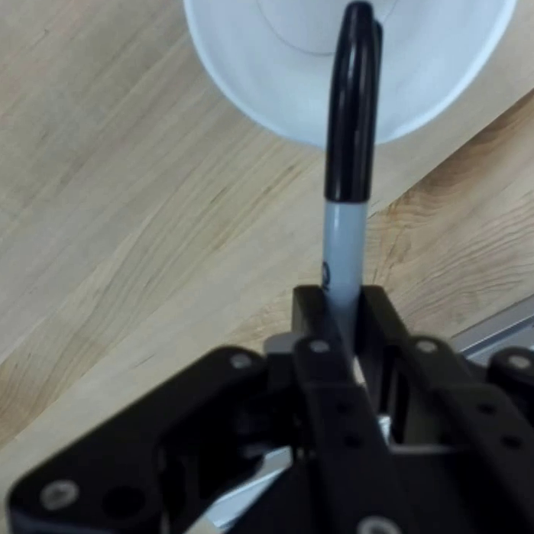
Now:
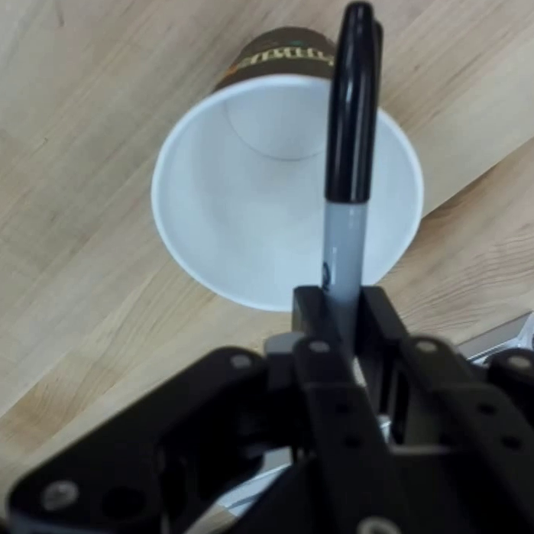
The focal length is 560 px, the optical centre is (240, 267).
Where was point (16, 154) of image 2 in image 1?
[10, 49]
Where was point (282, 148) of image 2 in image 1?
[314, 46]
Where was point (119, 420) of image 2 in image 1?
on the gripper
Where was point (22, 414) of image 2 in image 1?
out of view
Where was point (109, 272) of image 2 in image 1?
[104, 208]
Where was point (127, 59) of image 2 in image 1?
out of view
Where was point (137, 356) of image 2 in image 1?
[127, 324]
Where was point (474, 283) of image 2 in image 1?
[521, 231]
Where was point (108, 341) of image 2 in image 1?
[94, 304]
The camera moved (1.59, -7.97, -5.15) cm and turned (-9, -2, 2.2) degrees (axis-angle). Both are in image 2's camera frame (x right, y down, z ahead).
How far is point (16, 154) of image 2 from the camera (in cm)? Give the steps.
Same point in image 1: (10, 49)
Lens distortion: small
Corrected for the turn = (10, 49) rotated by (9, 2, -2.2) degrees = (6, -46)
Shift in y = -46 - 154 = -200 px
Pixels from centre = -46 - 267 = -313 px
Depth = (focal length * move down - pixels from centre * move ahead) / shift = (560 * (-7.97) - (-313) * (-5.15)) / (-200) = (-4463.2 - 1611.95) / (-200) = -6075.15 / (-200) = 30.4 cm
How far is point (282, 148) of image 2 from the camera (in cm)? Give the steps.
Same point in image 1: (314, 46)
Lens distortion: small
Corrected for the turn = (314, 46) rotated by (9, 2, -2.2) degrees = (330, -68)
Shift in y = -68 - 148 = -216 px
Pixels from centre = -68 - 267 = -335 px
Depth = (focal length * move down - pixels from centre * move ahead) / shift = (560 * (-7.97) - (-335) * (-5.15)) / (-216) = (-4463.2 - 1725.25) / (-216) = -6188.45 / (-216) = 28.7 cm
